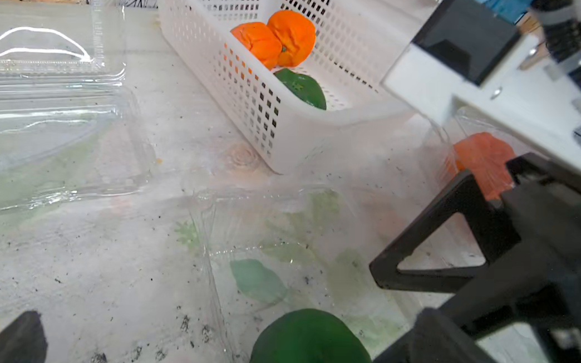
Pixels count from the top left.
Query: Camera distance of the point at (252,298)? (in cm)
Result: Around 27.9 cm.
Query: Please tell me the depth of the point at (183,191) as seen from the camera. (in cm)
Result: 31.4 cm or so.
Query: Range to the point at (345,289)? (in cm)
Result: Estimated at 31.5 cm.
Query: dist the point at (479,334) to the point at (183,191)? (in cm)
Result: The distance is about 23.0 cm.
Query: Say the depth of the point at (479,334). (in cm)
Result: Looks like 15.2 cm.
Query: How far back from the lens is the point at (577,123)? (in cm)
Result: 16.0 cm from the camera.
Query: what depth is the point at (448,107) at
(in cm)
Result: That's 16.1 cm.
